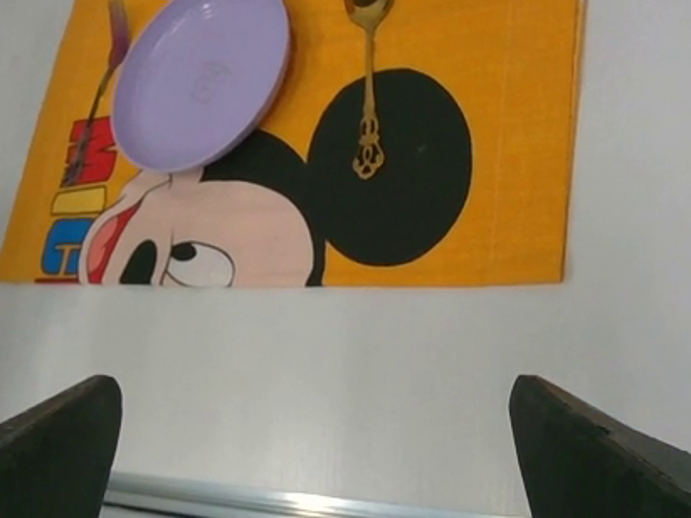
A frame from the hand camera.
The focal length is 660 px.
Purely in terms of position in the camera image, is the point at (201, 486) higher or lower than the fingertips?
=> lower
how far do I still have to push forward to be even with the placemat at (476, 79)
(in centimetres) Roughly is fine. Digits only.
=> 34
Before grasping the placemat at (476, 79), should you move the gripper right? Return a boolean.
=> true
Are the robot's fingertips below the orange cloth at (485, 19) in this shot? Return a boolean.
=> true
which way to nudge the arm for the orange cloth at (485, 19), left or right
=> right
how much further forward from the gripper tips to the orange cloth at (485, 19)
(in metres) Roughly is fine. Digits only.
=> 0.39
